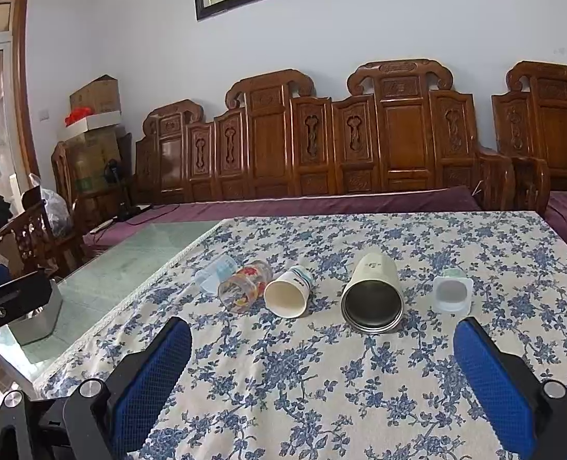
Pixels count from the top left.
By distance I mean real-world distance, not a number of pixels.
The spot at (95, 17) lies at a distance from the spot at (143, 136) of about 127.7cm.
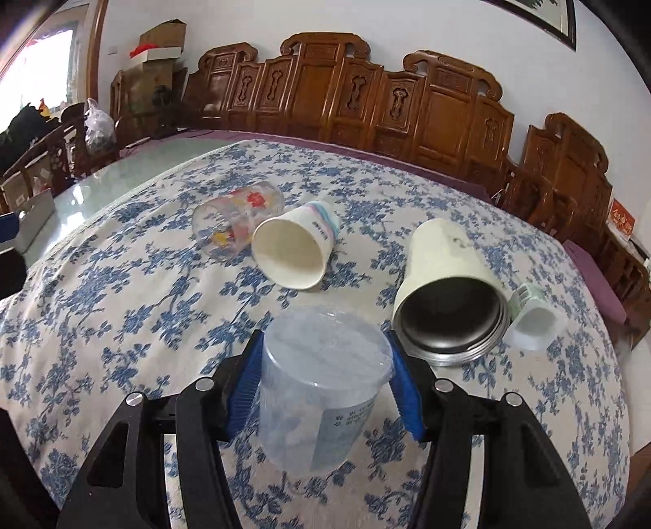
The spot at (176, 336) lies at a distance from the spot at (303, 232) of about 13.8cm.
